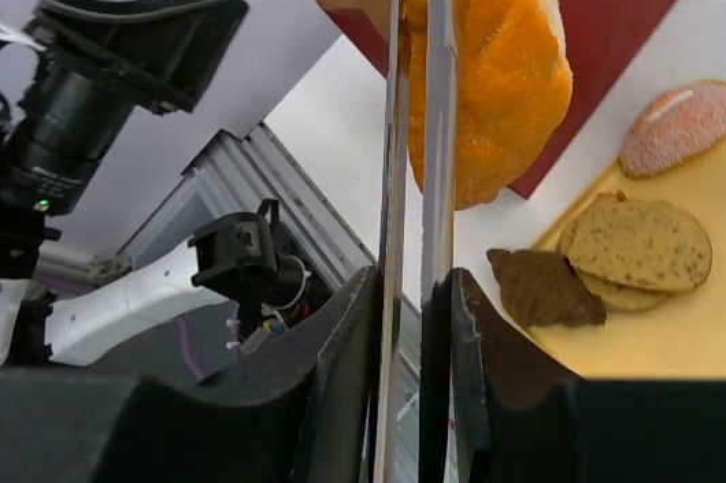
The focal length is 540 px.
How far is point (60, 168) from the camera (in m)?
0.373
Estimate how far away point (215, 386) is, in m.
0.069
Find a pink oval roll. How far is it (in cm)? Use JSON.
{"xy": [680, 125], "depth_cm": 46.9}
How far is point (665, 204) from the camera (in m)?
0.454
